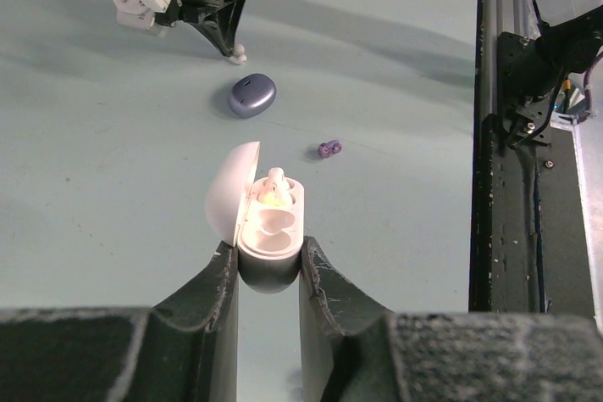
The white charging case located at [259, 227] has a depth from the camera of 13.2cm.
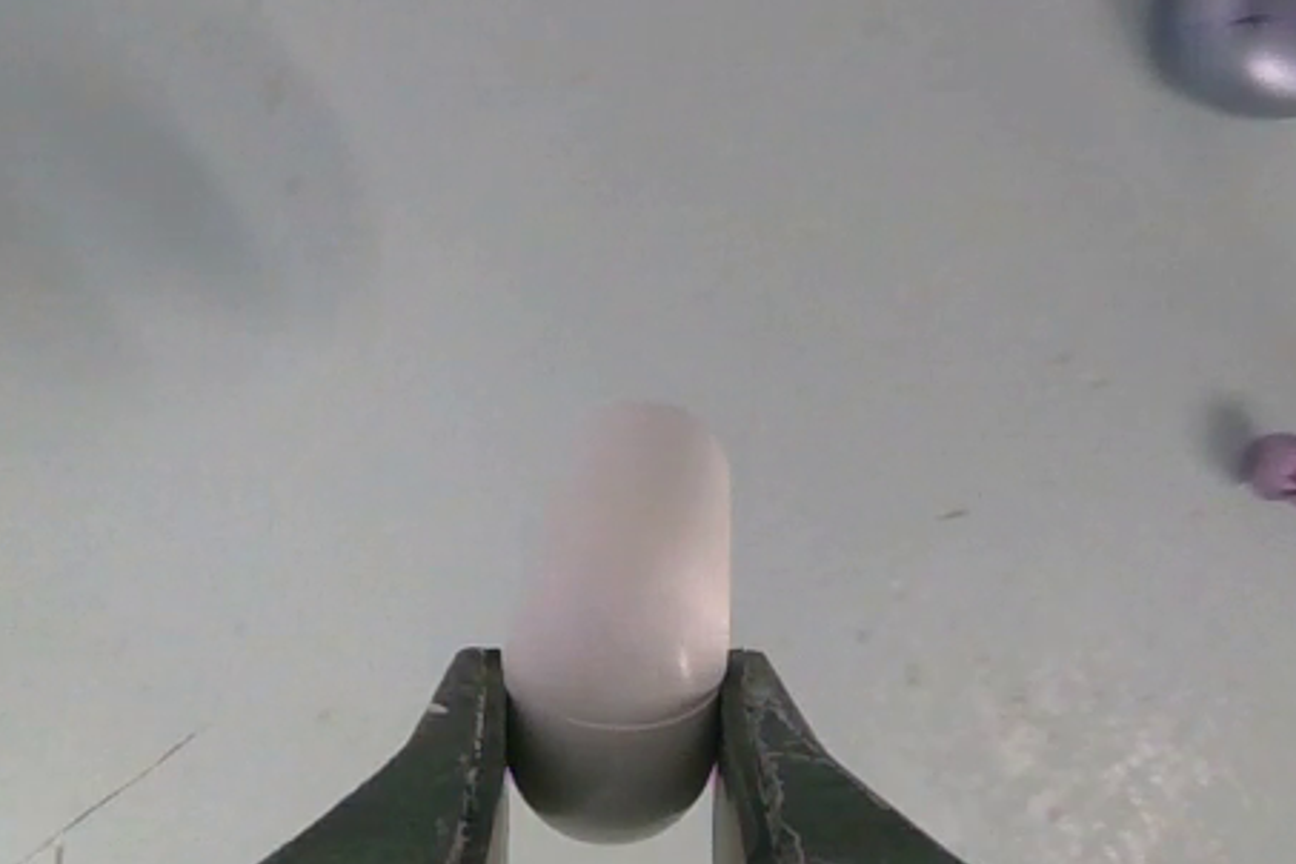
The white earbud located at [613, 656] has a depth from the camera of 12.8cm.
